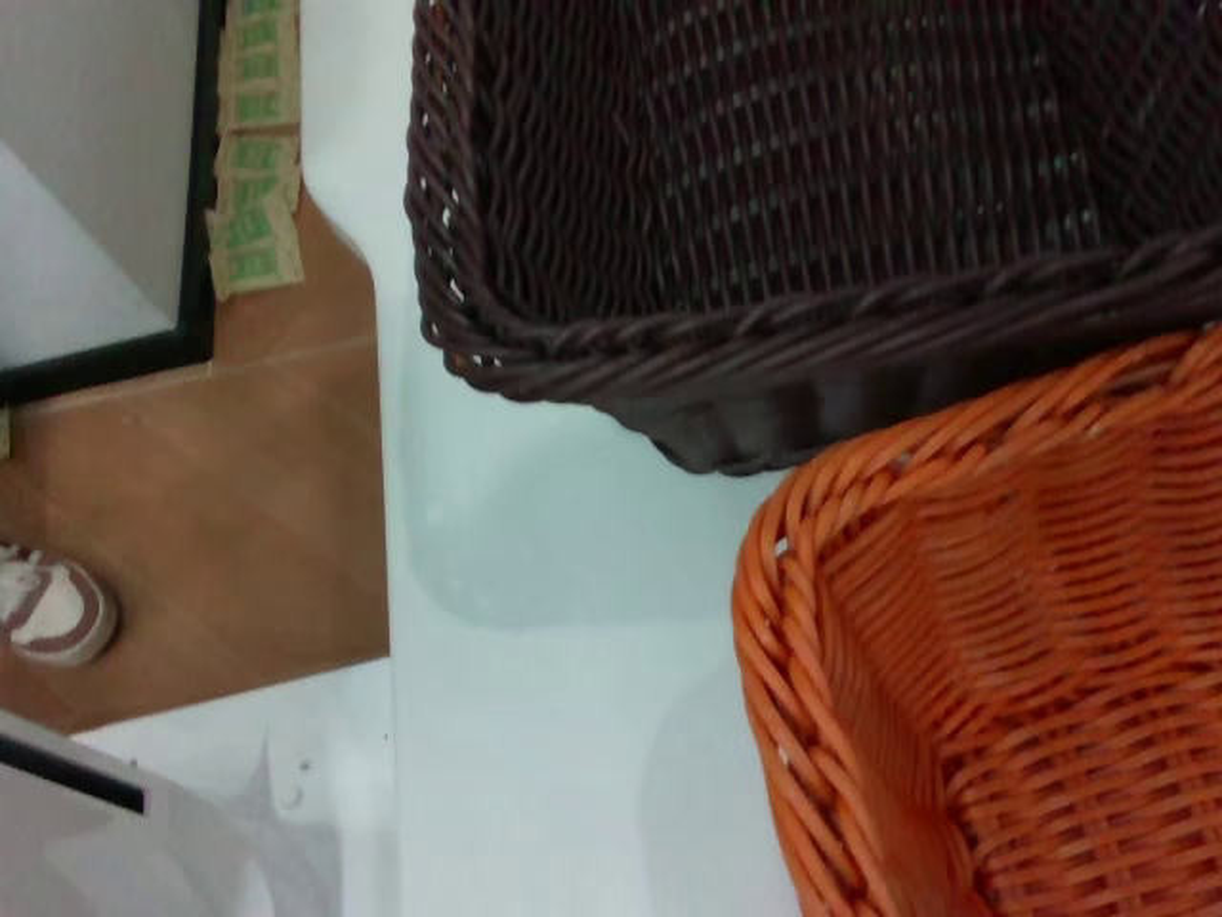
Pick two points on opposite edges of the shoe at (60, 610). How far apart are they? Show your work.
Actual span ≈ 11.3 cm
Opposite edges: (60, 556), (60, 665)
Span in the image = 665 - 556 = 109 px
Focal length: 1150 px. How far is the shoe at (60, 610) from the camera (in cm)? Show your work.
Distance = focal length × actual span / span in the image = 1150 × 11.3 / 109 = 119.2 cm
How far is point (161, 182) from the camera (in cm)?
136.9
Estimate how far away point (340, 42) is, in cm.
44.5
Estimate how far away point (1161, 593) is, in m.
0.293
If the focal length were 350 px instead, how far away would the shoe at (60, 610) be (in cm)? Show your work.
Distance = focal length × actual span / span in the image = 350 × 11.3 / 109 = 36.3 cm
